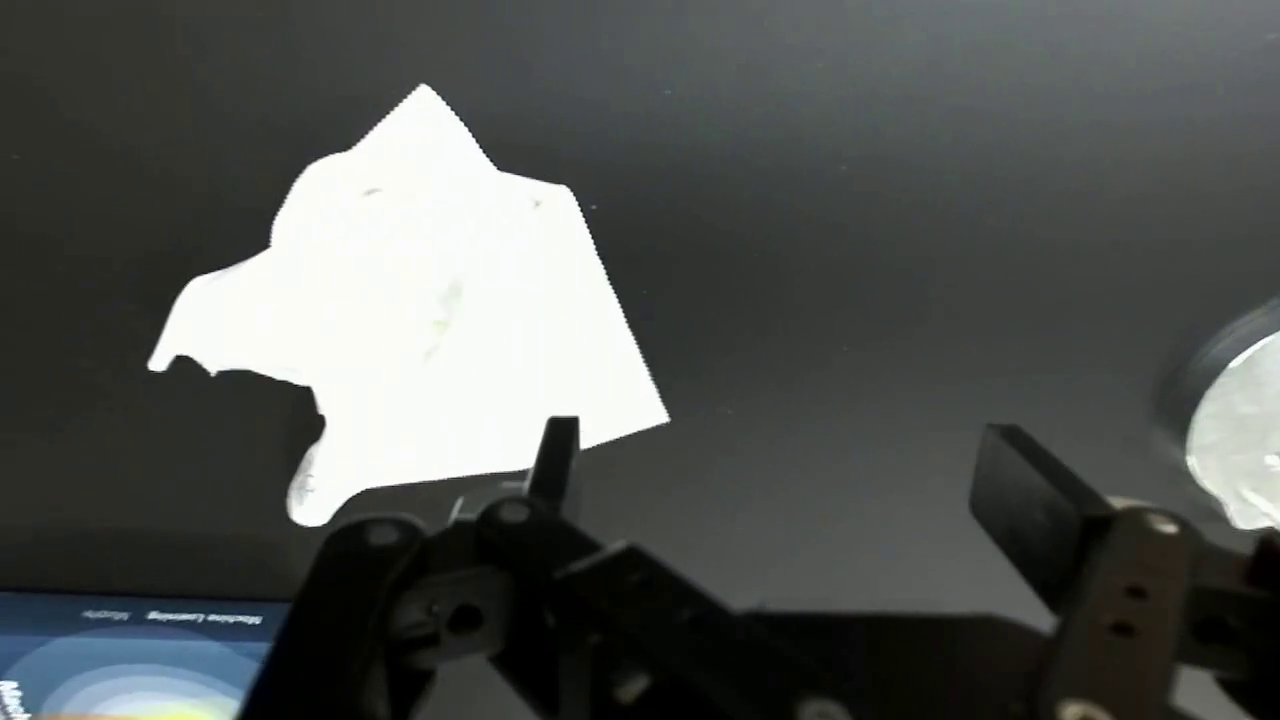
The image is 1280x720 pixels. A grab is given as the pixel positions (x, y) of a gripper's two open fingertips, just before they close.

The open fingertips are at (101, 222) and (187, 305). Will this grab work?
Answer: No

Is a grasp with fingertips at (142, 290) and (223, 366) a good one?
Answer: Yes

